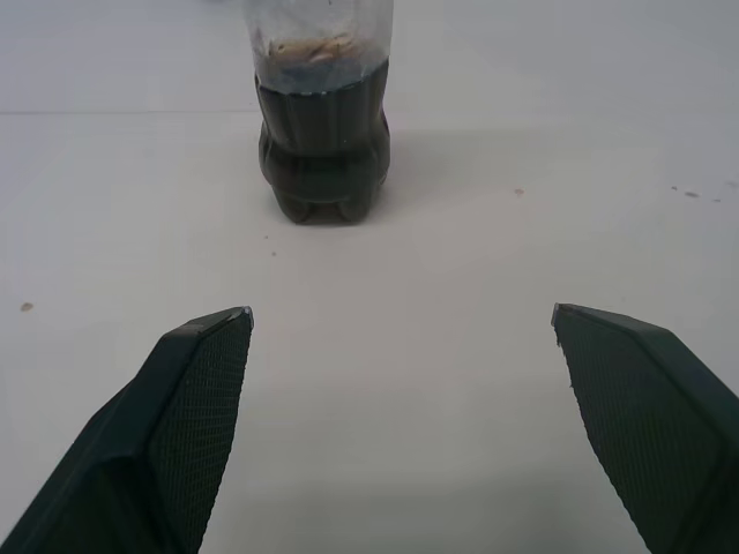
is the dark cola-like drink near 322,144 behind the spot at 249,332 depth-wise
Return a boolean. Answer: True
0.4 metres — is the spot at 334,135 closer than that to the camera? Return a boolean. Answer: True
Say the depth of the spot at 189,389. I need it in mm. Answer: 69 millimetres
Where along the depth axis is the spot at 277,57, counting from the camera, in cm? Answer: 15.7 centimetres
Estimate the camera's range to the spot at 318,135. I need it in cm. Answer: 17.6 centimetres
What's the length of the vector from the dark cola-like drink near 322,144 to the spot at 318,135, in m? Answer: 0.004 metres
